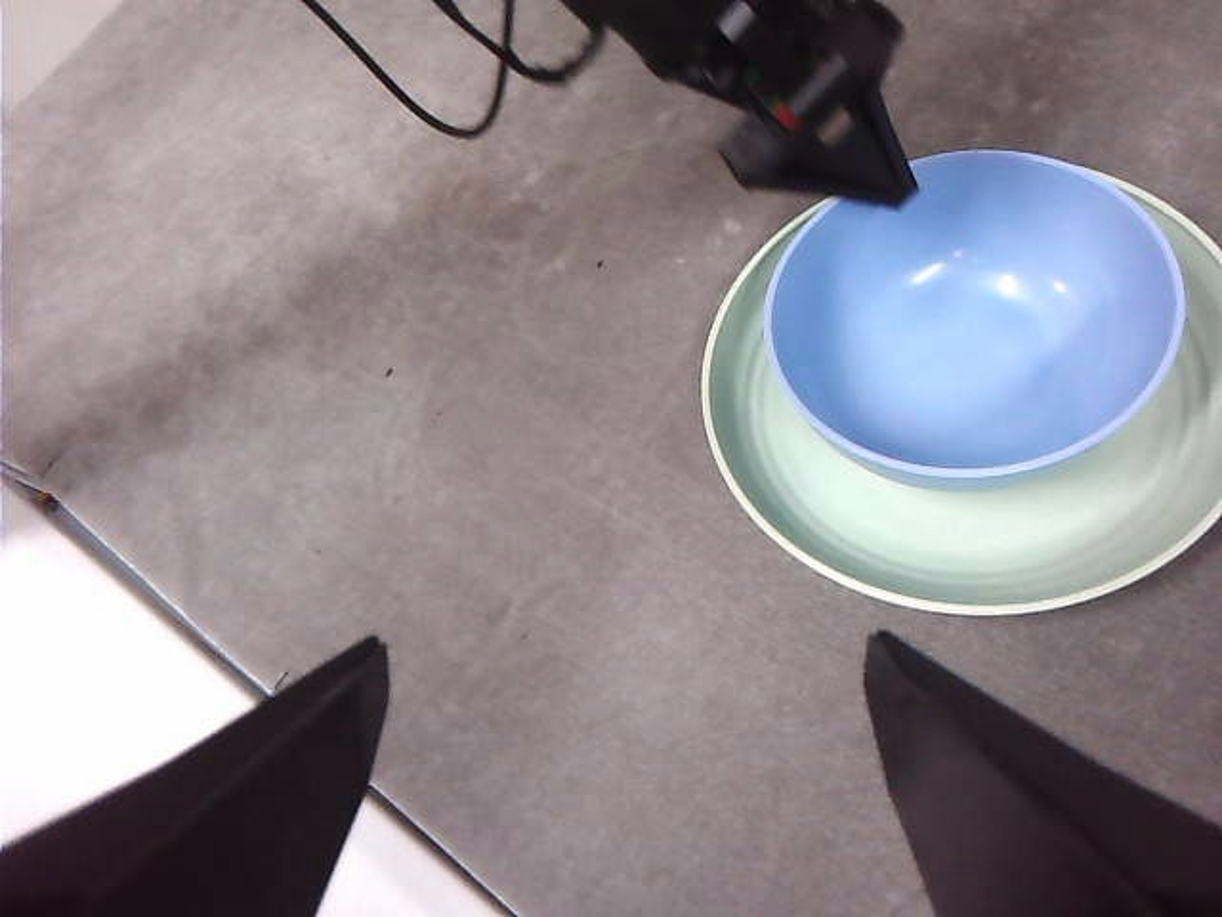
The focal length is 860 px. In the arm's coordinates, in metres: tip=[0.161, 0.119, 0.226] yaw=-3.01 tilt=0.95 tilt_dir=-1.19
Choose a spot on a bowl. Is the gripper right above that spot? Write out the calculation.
Bowl: at (974, 306)
Going straight down, the gripper lands at: (826, 842)
Gap right in the image ≈ 0.086 m
Gap up in the image ≈ 0.203 m
Image right, in the arm's axes = (cos(yaw), sin(yaw)) = (cos(-3.01), sin(-3.01)) = (-0.991, -0.131)
Image up, in the arm's axes = (-sin(yaw), cos(yaw)) = (0.131, -0.991)
Move = gap right · image right + gap up · image up = 0.086 · (-0.991, -0.131) + 0.203 · (0.131, -0.991) = (-0.059, -0.212) m
Target = tip + move = (0.161, 0.119) + (-0.059, -0.212) = (0.102, -0.093) m
Length of the move = √((-0.059)² + (-0.212)²) = 0.220 m
Lined up (within 0.02 m)? 0.220 ≥ 0.02, so no
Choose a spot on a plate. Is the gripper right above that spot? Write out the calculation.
Plate: at (955, 545)
Going straight down, the gripper lands at: (826, 842)
Gap right in the image ≈ 0.060 m
Gap up in the image ≈ 0.099 m
Image right, in the arm's axes = (cos(yaw), sin(yaw)) = (cos(-3.01), sin(-3.01)) = (-0.991, -0.131)
Image up, in the arm's axes = (-sin(yaw), cos(yaw)) = (0.131, -0.991)
Move = gap right · image right + gap up · image up = 0.060 · (-0.991, -0.131) + 0.099 · (0.131, -0.991) = (-0.046, -0.106) m
Target = tip + move = (0.161, 0.119) + (-0.046, -0.106) = (0.115, 0.013) m
Length of the move = √((-0.046)² + (-0.106)²) = 0.116 m
Lined up (within 0.02 m)? 0.116 ≥ 0.02, so no
